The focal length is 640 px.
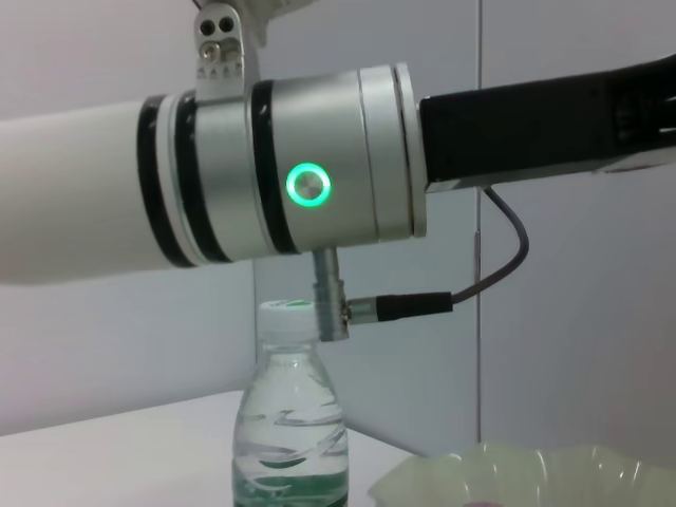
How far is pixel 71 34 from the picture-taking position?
0.708m

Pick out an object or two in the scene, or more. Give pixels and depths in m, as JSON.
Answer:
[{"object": "fruit plate", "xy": [528, 479], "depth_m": 0.447}, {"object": "bottle", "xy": [290, 433], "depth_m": 0.309}]

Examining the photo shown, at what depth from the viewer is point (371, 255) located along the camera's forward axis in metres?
0.654

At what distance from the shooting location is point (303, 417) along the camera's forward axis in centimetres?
31.3

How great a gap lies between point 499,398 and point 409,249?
0.160 metres

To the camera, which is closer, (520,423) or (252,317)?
(520,423)

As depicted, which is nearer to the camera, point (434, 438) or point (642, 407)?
point (642, 407)

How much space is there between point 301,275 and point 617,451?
16.39 inches

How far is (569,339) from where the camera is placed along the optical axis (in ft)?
1.553

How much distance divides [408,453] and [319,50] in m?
0.436

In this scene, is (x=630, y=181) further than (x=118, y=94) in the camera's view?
No

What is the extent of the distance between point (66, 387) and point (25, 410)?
46 mm

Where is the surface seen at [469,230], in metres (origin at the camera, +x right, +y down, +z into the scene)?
(0.106, -0.021, 0.543)

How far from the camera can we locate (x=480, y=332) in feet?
1.771

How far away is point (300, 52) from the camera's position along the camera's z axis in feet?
2.437

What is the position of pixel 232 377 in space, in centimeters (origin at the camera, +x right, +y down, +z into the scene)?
(-15.0, 16.4, 85.6)

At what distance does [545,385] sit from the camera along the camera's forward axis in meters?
0.491

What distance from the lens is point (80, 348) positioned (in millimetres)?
736
